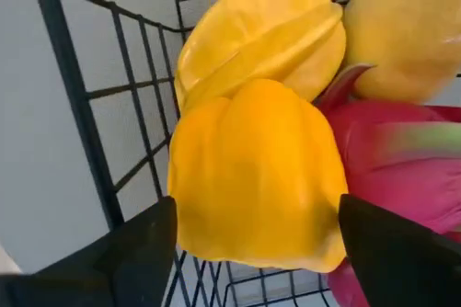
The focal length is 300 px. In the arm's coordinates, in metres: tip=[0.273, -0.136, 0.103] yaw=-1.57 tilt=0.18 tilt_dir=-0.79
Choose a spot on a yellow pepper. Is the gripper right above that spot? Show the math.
Yellow pepper: at (253, 175)
Going straight down, the gripper lands at: (252, 216)
Offset right in the image ≈ 0.001 m
Offset up in the image ≈ 0.015 m
Image right, in the arm's axes = (cos(yaw), sin(yaw)) = (cos(-1.57), sin(-1.57)) = (0.001, -1.000)
Image up, in the arm's axes = (-sin(yaw), cos(yaw)) = (1.000, 0.001)
Move = offset right × image right + offset up × image up = 0.001 × (0.001, -1.000) + 0.015 × (1.000, 0.001) = (0.015, -0.001) m
New position = tip + move = (0.273, -0.136) + (0.015, -0.001) = (0.288, -0.137) m
Distance to move = √(0.015² + (-0.001)²) = 0.015 m
Lined up (within 0.02 m)? 0.015 < 0.02, so yes
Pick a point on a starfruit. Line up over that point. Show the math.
Starfruit: at (253, 41)
Going straight down, the gripper lands at: (252, 216)
Offset right in the image ≈ 0.014 m
Offset up in the image ≈ 0.070 m
Image right, in the arm's axes = (cos(yaw), sin(yaw)) = (cos(-1.57), sin(-1.57)) = (0.001, -1.000)
Image up, in the arm's axes = (-sin(yaw), cos(yaw)) = (1.000, 0.001)
Move = offset right × image right + offset up × image up = 0.014 × (0.001, -1.000) + 0.070 × (1.000, 0.001) = (0.070, -0.014) m
New position = tip + move = (0.273, -0.136) + (0.070, -0.014) = (0.343, -0.150) m
Distance to move = √(0.070² + (-0.014)²) = 0.071 m
Lined up before the move (within 0.02 m)? 0.071 ≥ 0.02, so no
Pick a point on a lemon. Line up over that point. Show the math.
Lemon: at (419, 41)
Going straight down, the gripper lands at: (252, 216)
Offset right in the image ≈ 0.094 m
Offset up in the image ≈ 0.069 m
Image right, in the arm's axes = (cos(yaw), sin(yaw)) = (cos(-1.57), sin(-1.57)) = (0.001, -1.000)
Image up, in the arm's axes = (-sin(yaw), cos(yaw)) = (1.000, 0.001)
Move = offset right × image right + offset up × image up = 0.094 × (0.001, -1.000) + 0.069 × (1.000, 0.001) = (0.069, -0.094) m
New position = tip + move = (0.273, -0.136) + (0.069, -0.094) = (0.342, -0.230) m
Distance to move = √(0.069² + (-0.094)²) = 0.117 m
Lined up before the move (within 0.02 m)? 0.117 ≥ 0.02, so no
